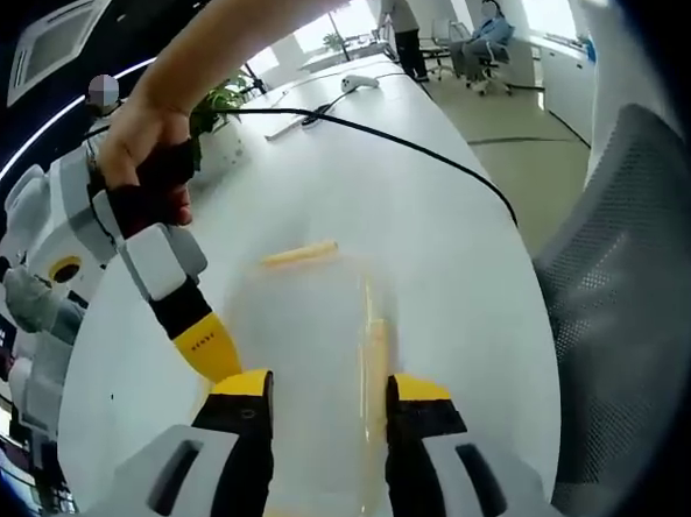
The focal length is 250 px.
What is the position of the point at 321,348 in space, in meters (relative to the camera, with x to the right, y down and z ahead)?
(-0.020, 0.077, 0.199)

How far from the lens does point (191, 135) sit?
16.69 inches

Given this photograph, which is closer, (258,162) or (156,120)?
(156,120)

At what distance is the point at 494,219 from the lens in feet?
0.71

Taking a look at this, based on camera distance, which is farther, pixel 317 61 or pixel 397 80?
pixel 317 61

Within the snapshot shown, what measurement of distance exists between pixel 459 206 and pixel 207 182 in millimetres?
596

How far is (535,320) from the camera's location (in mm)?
149

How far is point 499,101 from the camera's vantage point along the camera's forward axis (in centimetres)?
185.4

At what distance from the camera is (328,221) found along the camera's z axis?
0.969 ft

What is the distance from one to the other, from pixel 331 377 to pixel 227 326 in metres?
0.14

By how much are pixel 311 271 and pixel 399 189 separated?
0.477 ft

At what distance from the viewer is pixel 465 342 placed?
163mm

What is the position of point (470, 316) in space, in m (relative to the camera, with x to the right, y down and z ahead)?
(0.099, 0.045, 0.174)

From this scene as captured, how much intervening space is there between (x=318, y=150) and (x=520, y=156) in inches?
65.90

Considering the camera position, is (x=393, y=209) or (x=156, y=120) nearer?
(x=156, y=120)

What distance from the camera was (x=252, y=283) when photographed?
275 millimetres

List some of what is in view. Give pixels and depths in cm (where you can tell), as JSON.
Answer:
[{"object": "black cable", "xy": [406, 142]}, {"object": "clear plastic container", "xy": [314, 323]}, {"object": "white table", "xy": [453, 264], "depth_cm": 20.6}, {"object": "grey mesh chair", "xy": [628, 276]}, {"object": "yellow latch", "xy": [296, 252], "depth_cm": 28.0}]

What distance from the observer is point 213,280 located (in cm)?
30.5
